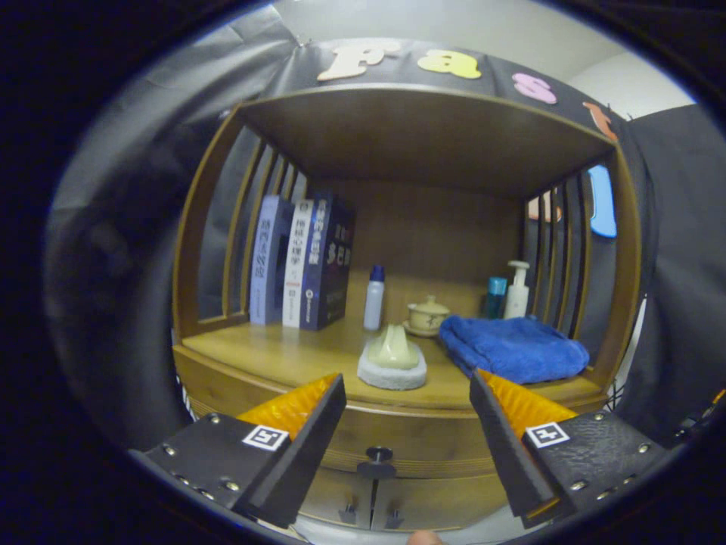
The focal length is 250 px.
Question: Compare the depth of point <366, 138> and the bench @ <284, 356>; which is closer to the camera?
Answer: the bench @ <284, 356>

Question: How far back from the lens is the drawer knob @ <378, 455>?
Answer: 169 mm

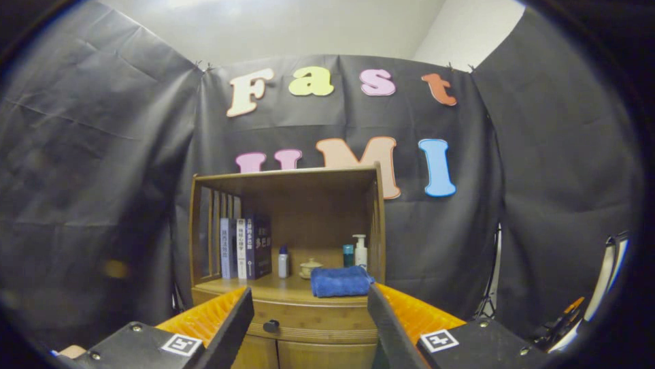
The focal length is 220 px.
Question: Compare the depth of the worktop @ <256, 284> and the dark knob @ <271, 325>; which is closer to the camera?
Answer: the dark knob

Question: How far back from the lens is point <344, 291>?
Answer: 496 mm

